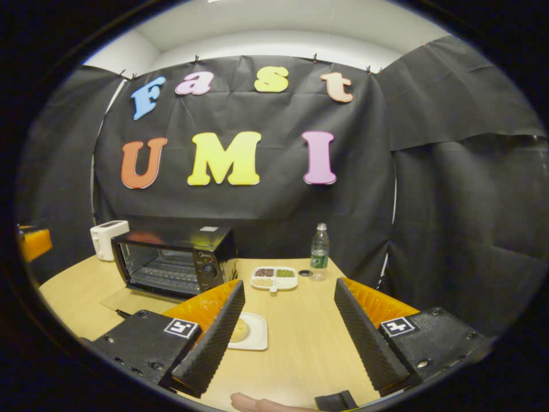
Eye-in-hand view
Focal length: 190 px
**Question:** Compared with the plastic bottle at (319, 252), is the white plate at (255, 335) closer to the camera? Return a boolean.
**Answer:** True

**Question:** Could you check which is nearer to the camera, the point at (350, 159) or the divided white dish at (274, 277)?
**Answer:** The divided white dish at (274, 277)

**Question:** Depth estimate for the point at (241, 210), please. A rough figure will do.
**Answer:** 86 cm

